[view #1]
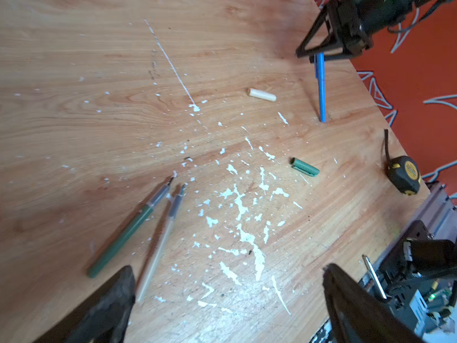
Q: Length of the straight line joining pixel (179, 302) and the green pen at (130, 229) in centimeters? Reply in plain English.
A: 9 cm or so.
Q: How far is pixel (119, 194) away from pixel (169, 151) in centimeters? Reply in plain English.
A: About 8 cm apart.
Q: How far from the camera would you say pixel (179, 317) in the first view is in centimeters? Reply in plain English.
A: About 21 cm from the camera.
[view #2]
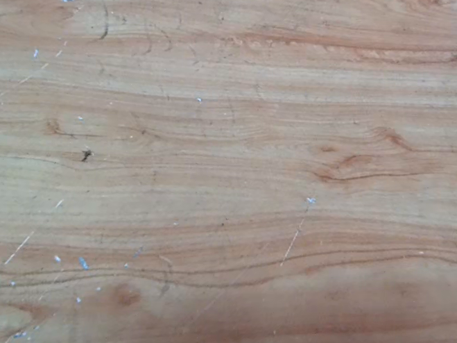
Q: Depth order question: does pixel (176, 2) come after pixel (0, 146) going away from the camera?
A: yes
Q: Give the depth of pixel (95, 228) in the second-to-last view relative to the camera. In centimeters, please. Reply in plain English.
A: Looks like 21 cm.
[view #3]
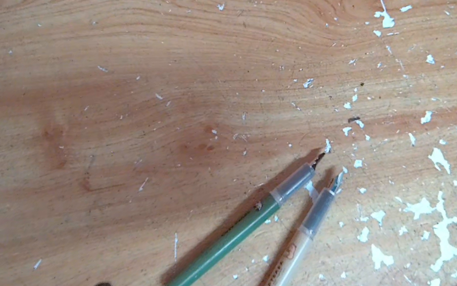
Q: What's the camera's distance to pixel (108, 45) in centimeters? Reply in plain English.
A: 24 cm from the camera.
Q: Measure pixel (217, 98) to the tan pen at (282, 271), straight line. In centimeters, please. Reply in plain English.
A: Around 11 cm, point to point.
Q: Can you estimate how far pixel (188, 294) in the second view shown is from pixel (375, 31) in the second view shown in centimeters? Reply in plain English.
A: About 19 cm, straight-line.
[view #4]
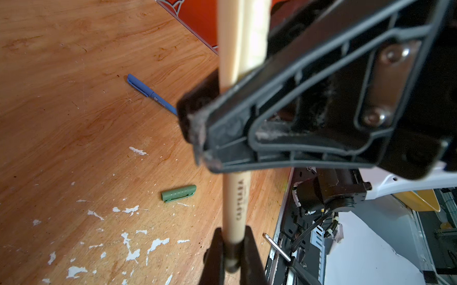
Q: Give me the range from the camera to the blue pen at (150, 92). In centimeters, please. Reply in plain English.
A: Roughly 35 cm.
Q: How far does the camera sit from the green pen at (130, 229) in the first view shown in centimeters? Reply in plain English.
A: Close to 21 cm.
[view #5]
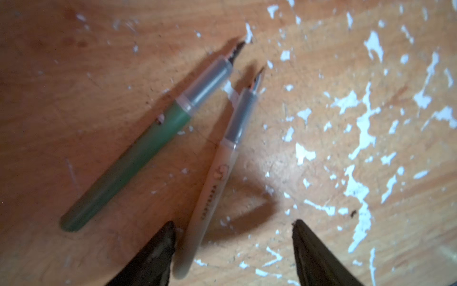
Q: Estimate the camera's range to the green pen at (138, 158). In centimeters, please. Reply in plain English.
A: Estimated at 8 cm.
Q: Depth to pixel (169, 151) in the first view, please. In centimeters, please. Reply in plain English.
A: The depth is 26 cm.
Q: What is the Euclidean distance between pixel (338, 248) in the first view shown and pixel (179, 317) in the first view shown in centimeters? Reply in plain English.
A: The distance is about 27 cm.
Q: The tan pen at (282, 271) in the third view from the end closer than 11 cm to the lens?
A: no
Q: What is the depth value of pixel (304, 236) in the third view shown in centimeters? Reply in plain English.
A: That's 21 cm.
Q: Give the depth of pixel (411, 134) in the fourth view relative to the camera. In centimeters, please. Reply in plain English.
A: Roughly 7 cm.
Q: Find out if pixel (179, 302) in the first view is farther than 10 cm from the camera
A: yes
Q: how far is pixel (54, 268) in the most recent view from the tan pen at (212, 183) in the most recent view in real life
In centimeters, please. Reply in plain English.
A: Close to 10 cm.
